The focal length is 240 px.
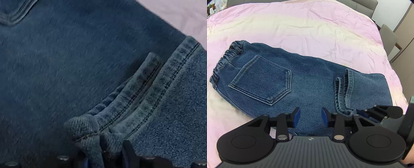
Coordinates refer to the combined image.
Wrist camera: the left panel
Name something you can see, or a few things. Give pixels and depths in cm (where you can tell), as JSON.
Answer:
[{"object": "hem", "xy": [125, 99]}, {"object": "pants", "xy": [52, 55], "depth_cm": 19.7}]

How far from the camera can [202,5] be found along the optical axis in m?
0.324

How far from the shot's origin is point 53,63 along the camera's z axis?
0.636 ft

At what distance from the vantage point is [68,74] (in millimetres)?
190

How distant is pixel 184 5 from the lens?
0.311 metres
